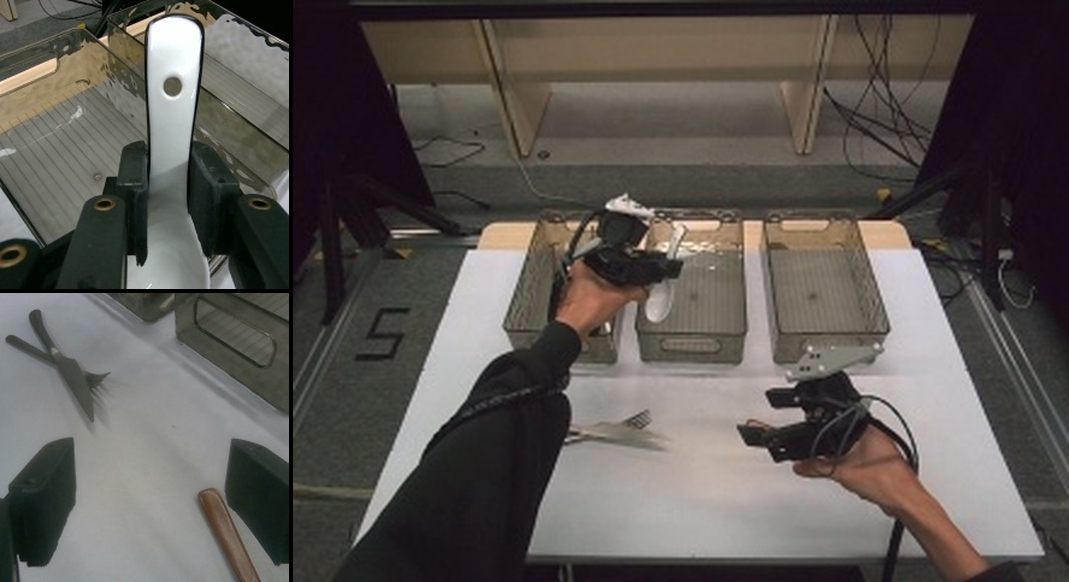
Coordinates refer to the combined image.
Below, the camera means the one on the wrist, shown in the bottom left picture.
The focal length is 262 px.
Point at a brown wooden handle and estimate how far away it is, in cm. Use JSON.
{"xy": [227, 534], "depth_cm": 17.4}
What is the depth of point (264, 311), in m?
0.176
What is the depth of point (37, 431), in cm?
25.5
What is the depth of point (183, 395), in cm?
24.7
